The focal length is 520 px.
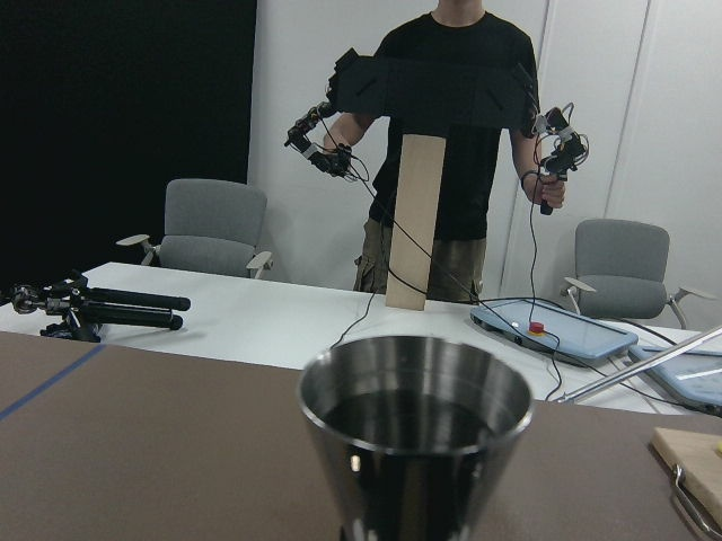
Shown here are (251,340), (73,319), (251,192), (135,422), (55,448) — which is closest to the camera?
(55,448)

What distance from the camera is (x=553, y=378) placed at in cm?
94.1

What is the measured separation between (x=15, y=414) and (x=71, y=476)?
0.401ft

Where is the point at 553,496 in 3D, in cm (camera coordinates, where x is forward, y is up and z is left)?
(45.2, -19.3, -16.6)

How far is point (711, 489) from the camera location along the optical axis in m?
0.451

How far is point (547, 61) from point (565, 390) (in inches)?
72.78

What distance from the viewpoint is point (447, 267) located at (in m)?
1.589

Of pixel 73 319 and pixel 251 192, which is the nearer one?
pixel 73 319

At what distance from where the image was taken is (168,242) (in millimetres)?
2215

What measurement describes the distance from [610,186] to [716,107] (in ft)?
1.802

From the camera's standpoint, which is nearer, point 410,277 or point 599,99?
point 410,277

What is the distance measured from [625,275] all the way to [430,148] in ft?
5.218

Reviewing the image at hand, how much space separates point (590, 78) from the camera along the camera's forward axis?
229.4 centimetres

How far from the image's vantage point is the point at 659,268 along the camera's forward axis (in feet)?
7.651

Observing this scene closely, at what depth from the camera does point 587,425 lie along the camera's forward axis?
576mm

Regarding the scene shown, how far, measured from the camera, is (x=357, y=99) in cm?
113.4

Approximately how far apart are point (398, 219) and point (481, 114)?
284mm

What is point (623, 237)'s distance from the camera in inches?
90.30

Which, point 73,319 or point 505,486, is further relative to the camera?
point 73,319

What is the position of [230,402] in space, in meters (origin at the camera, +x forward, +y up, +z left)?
(0.548, -0.135, 0.137)

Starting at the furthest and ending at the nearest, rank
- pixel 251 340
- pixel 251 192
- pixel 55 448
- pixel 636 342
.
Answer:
pixel 251 192 → pixel 636 342 → pixel 251 340 → pixel 55 448

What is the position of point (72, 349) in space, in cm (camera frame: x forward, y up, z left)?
(62.8, -9.2, 34.6)

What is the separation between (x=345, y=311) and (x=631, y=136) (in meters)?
1.848
